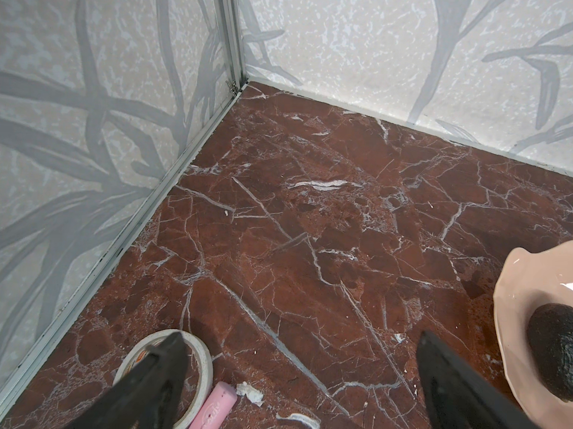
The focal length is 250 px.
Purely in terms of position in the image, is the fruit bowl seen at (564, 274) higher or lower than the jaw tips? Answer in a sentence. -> The fruit bowl seen at (564, 274) is higher in the image.
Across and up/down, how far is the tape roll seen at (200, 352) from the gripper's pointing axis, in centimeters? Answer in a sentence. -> Aligning the claw with the tape roll seen at (200, 352) in the gripper's own frame takes 10.4 centimetres to the left and 16.7 centimetres down.
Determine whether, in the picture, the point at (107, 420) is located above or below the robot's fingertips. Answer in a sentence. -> In the picture, the point at (107, 420) is below the robot's fingertips.
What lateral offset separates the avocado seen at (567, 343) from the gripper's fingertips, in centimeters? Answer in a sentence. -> The side-to-side move that centers the gripper on the avocado seen at (567, 343) is 28.6 centimetres to the right.
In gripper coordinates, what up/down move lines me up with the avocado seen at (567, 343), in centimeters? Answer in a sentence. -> The TCP, moving up or down in the gripper frame to center on the avocado seen at (567, 343), needs to go 15.8 centimetres down.
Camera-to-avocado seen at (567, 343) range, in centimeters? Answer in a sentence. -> From the viewpoint of this photo, the avocado seen at (567, 343) is 26.9 centimetres away.
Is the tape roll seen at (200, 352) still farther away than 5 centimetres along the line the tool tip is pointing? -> Yes.
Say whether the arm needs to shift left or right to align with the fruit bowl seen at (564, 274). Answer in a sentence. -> With respect to the fingers, the fruit bowl seen at (564, 274) is located on the right.
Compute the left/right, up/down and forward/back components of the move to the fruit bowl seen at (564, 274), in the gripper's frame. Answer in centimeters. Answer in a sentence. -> Measured from the fingertips in the gripper frame, the fruit bowl seen at (564, 274) lies 34.1 centimetres to the right, 13.5 centimetres down and 18.5 centimetres forward.
